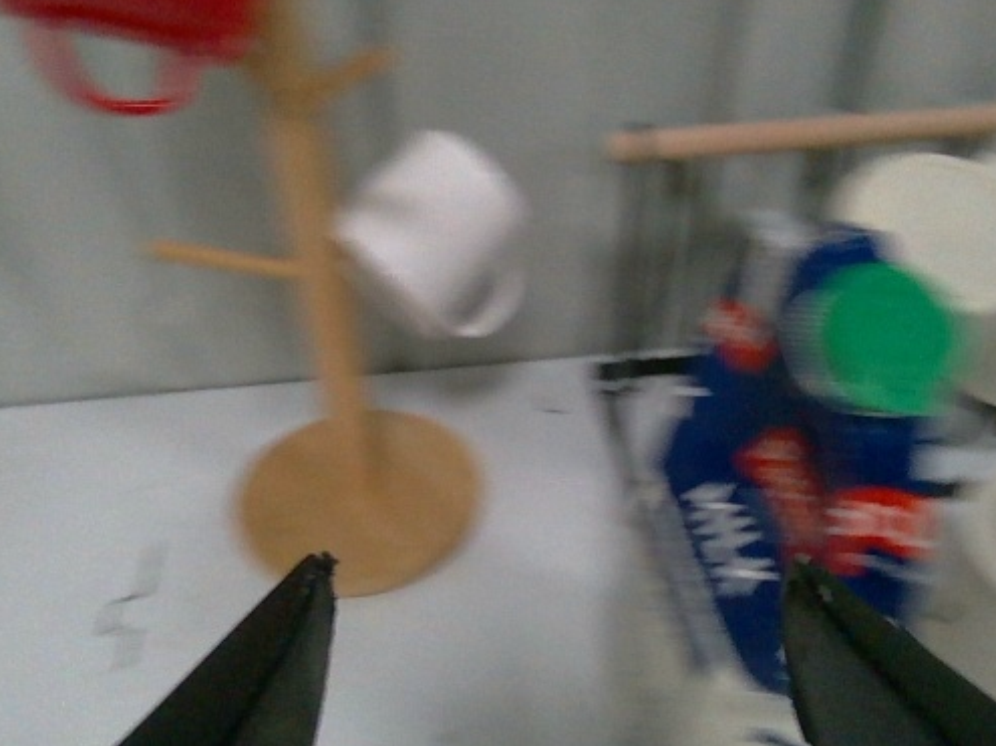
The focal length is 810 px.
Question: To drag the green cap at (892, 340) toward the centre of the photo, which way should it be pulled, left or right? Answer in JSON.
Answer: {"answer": "left"}

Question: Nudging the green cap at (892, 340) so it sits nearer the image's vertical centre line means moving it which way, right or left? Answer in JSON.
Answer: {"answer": "left"}

